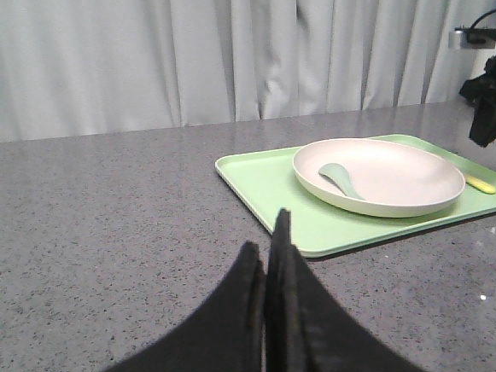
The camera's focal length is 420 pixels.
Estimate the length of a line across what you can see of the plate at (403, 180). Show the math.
Actual size ~ 21.1 cm
Edge pixels: (292, 167), (463, 189)
Size in the image = sqrt((463 - 292)**2 + (189 - 167)**2) = 172 px
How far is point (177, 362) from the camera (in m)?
0.061
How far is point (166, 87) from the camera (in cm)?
75.6
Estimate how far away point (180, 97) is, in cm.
76.8
